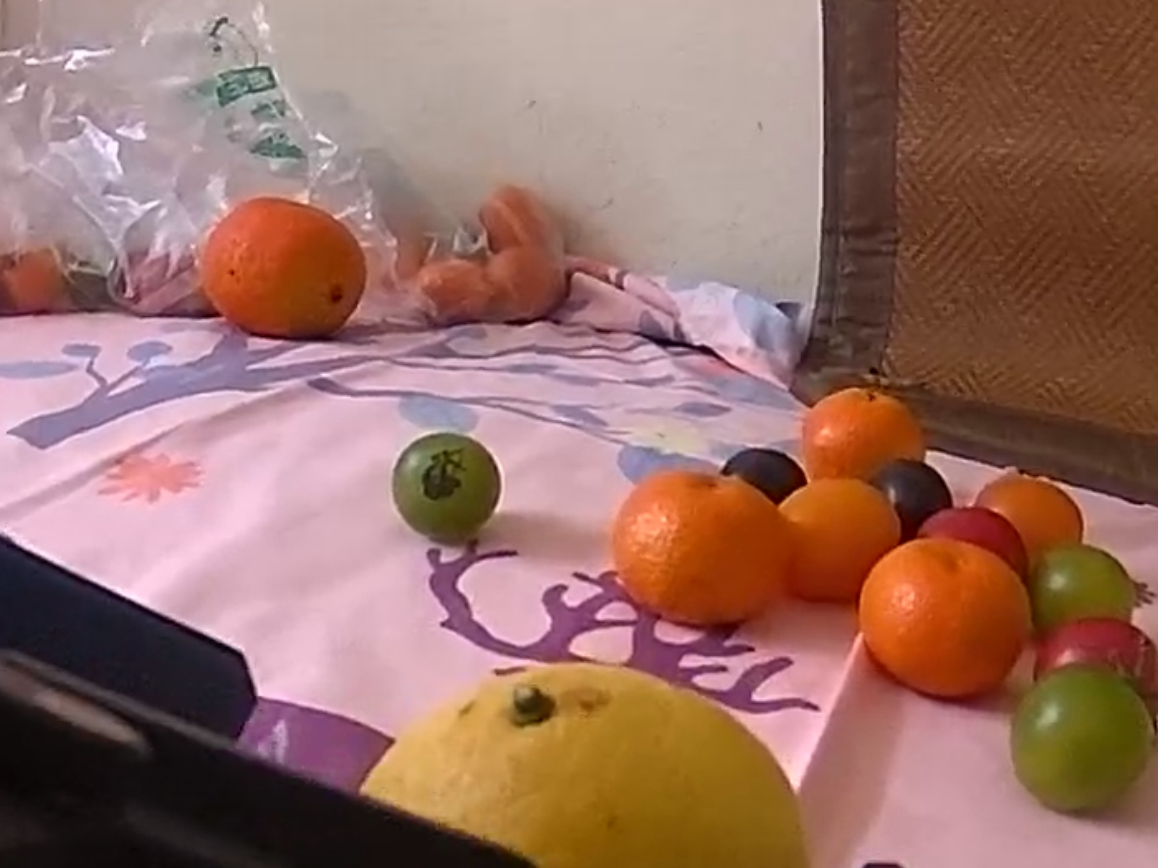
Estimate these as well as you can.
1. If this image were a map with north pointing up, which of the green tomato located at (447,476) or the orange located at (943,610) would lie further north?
The green tomato
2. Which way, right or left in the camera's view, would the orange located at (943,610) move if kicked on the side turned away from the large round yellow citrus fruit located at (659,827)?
Left
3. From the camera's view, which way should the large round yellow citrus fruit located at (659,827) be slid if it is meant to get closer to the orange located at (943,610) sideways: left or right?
Right
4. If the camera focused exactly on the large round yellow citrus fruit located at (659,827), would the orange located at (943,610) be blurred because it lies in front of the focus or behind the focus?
Behind the focus
